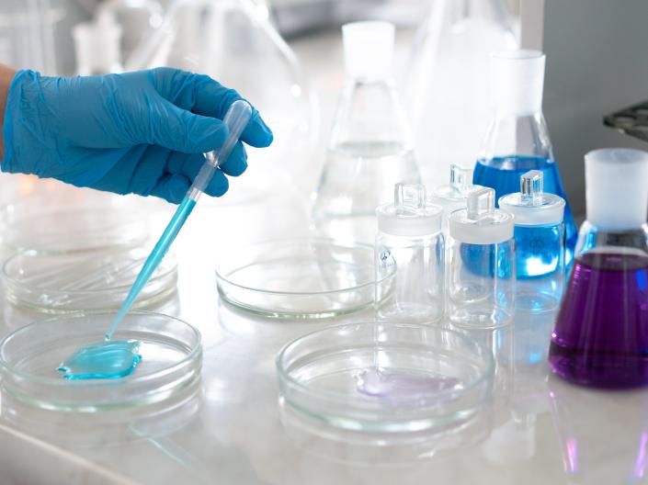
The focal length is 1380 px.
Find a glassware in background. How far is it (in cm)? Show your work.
Location: (364, 140)
Opposite edges: (351, 239), (379, 22)
Apparent size = sqrt((379 - 351)^2 + (239 - 22)^2) = 219 px
True size: about 13.6 cm
Distance = focal length * true size / apparent size = 1380 * 13.6 / 219 = 85.7 cm
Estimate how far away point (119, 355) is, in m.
0.671
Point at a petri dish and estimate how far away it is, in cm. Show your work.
Location: (409, 366)
Opposite edges: (278, 374), (492, 379)
Apparent size = sqrt((492 - 278)^2 + (379 - 374)^2) = 214 px
True size: about 9.9 cm
Distance = focal length * true size / apparent size = 1380 * 9.9 / 214 = 63.8 cm
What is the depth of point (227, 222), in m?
0.905
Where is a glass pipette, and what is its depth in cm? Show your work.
Location: (187, 203)
Opposite edges: (108, 339), (247, 104)
Apparent size = sqrt((247 - 108)^2 + (339 - 104)^2) = 273 px
True size: about 14.3 cm
Distance = focal length * true size / apparent size = 1380 * 14.3 / 273 = 72.3 cm
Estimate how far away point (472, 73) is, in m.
0.925
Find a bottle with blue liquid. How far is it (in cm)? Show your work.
Location: (521, 139)
Opposite edges: (508, 52), (541, 275)
Apparent size = sqrt((541 - 508)^2 + (275 - 52)^2) = 225 px
True size: about 12.3 cm
Distance = focal length * true size / apparent size = 1380 * 12.3 / 225 = 75.4 cm
